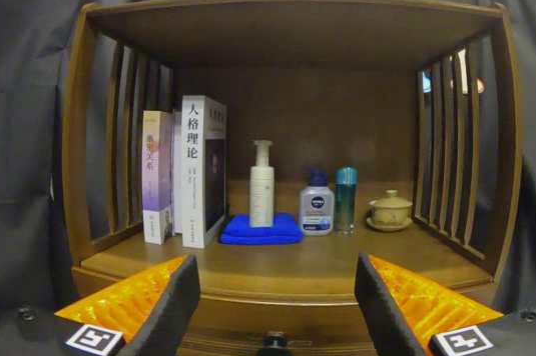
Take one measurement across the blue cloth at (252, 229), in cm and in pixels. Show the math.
Real span: about 13.5 cm
Edge pixels: (223, 230), (298, 228)
Span in the image = sqrt((298 - 223)^2 + (230 - 228)^2) = 75 px
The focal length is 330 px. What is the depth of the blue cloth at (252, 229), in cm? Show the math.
Depth = focal length * real span / span in the image = 330 * 13.5 / 75 = 59.4 cm
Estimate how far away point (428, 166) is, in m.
0.666
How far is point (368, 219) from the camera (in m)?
0.650
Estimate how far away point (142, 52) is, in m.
0.568
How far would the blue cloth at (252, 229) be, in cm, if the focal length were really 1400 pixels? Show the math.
Depth = focal length * real span / span in the image = 1400 * 13.5 / 75 = 252.0 cm
